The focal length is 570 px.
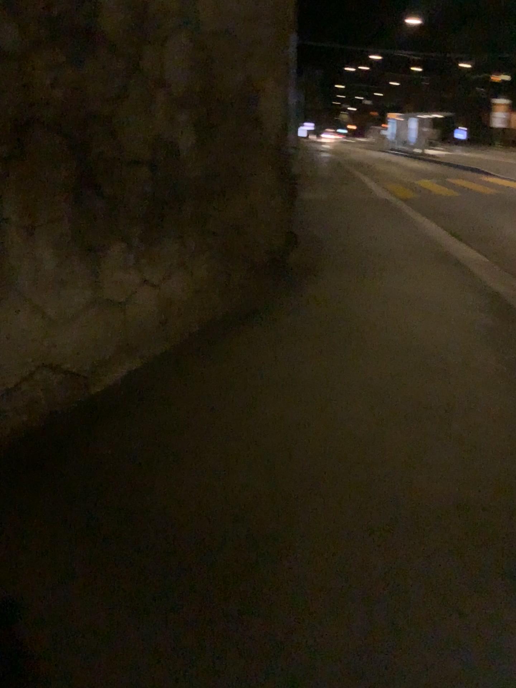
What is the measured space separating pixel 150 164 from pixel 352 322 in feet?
6.62

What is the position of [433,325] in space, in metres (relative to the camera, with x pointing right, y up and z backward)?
(1.39, 0.09, -4.50)

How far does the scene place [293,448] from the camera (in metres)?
2.72

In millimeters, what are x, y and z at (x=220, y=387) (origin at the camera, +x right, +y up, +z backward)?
(-215, -298, -3352)

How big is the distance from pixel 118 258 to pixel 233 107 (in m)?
1.82

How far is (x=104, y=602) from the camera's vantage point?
1812 mm

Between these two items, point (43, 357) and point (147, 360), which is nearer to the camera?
point (43, 357)

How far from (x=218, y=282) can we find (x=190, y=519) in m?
2.56

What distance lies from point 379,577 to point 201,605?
61cm

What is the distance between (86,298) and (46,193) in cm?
61

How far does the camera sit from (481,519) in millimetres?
2279

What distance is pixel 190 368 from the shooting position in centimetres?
359

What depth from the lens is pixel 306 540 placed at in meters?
2.12

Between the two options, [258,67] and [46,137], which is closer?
[46,137]

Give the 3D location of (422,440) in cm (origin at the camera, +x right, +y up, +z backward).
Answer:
(82, -52, -283)

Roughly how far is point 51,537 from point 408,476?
150 cm

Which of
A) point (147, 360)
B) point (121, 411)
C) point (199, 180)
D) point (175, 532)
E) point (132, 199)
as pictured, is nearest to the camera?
point (175, 532)

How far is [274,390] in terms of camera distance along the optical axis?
3.33m

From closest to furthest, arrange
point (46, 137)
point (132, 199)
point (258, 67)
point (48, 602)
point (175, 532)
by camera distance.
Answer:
point (48, 602) → point (175, 532) → point (46, 137) → point (132, 199) → point (258, 67)

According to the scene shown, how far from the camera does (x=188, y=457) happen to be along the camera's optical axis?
262 cm

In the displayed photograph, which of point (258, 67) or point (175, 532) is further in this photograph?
point (258, 67)

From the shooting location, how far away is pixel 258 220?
488 cm

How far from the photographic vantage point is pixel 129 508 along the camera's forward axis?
7.41 feet
